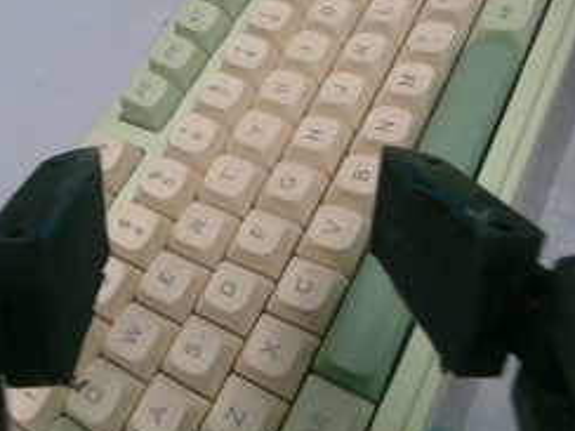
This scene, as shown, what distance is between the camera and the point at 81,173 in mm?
91

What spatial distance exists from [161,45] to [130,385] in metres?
0.122

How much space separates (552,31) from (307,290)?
119 millimetres

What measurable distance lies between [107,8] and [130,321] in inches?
8.14

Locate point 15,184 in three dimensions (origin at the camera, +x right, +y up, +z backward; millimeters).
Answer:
(-126, 14, -222)

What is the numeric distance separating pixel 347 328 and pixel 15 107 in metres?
0.214

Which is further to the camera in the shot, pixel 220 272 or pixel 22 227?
pixel 220 272

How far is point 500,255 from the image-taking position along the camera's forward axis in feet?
0.261

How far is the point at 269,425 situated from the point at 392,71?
114 millimetres

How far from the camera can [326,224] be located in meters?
0.148

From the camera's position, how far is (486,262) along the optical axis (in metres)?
0.080

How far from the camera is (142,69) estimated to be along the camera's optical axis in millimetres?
189

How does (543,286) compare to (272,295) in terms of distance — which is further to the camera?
(272,295)

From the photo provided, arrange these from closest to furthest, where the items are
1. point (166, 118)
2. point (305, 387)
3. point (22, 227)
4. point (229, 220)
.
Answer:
point (22, 227) < point (305, 387) < point (229, 220) < point (166, 118)

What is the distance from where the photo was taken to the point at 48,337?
73 mm

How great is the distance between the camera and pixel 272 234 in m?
0.149

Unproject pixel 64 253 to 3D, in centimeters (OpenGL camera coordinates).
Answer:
(-3.6, -0.6, -7.8)

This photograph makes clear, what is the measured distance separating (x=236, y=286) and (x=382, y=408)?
48 millimetres

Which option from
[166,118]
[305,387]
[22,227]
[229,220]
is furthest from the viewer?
[166,118]

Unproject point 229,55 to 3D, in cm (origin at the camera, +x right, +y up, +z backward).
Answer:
(-2.1, 5.7, -18.2)

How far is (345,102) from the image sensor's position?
0.168m

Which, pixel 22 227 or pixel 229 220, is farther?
pixel 229 220

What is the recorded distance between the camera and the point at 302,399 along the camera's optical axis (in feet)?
0.417
